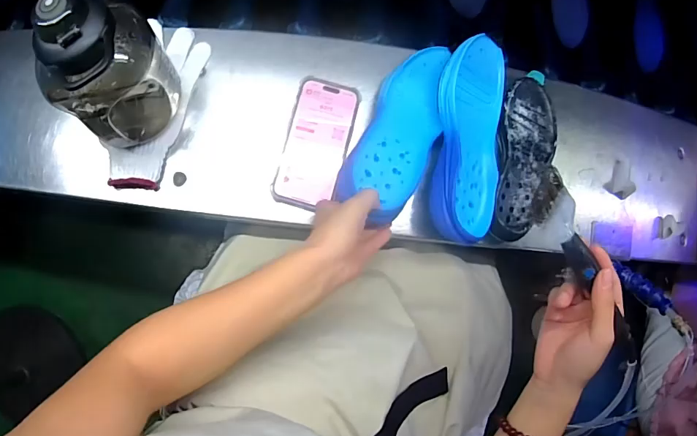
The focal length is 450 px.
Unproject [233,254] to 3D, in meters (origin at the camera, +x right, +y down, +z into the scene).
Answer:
(-0.140, 0.045, 0.538)

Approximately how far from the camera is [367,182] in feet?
1.528

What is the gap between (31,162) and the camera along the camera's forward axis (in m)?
0.471

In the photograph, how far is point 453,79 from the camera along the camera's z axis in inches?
19.16

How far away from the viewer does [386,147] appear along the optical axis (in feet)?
1.586

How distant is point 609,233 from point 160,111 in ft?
2.034

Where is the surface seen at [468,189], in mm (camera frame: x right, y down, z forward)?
(139, -31, 504)

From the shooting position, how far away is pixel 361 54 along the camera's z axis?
538 mm

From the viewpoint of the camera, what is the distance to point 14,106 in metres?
0.477

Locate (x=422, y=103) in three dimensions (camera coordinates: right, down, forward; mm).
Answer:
(90, -132, 514)

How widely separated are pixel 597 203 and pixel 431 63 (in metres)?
0.310

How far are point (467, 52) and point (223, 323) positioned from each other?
0.403 metres

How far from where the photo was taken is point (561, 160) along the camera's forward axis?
22.54 inches

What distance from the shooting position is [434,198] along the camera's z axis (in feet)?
1.601

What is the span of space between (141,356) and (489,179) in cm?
40.9

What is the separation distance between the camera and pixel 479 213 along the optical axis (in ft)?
1.649

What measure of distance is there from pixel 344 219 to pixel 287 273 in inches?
2.81

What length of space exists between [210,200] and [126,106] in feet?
0.493
